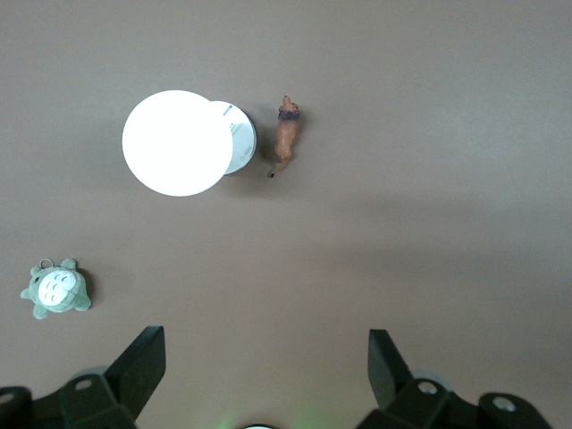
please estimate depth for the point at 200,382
67.8 cm
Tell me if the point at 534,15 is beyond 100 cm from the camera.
no
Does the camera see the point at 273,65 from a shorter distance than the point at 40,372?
yes
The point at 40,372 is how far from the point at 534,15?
109.0 cm
